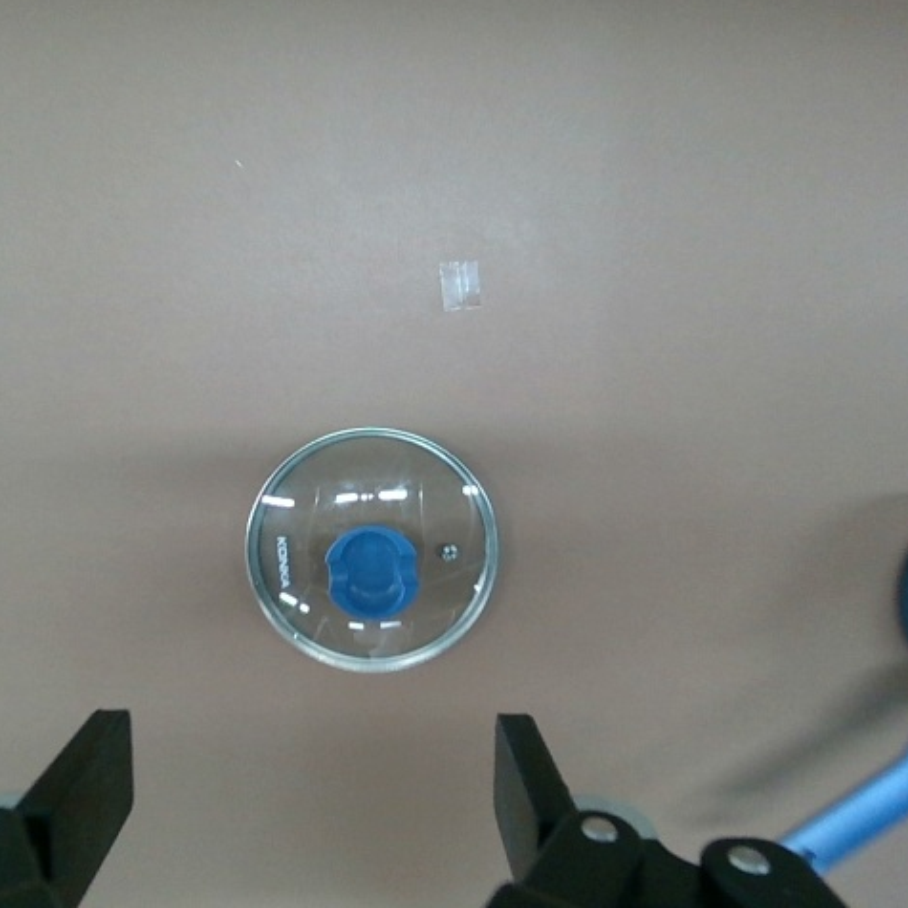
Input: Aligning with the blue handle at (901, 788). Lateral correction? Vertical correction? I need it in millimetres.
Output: 327 mm right and 155 mm down.
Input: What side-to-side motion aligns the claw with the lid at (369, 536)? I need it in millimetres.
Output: 15 mm right.
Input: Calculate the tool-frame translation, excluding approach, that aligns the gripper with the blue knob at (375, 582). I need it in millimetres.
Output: 18 mm right and 40 mm down.
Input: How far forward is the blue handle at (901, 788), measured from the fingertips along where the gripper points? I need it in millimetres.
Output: 255 mm.
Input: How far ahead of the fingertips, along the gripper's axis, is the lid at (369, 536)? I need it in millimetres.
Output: 287 mm.
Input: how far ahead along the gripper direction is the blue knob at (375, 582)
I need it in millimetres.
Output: 290 mm.
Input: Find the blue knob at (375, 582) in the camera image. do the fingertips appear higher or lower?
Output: Lower.
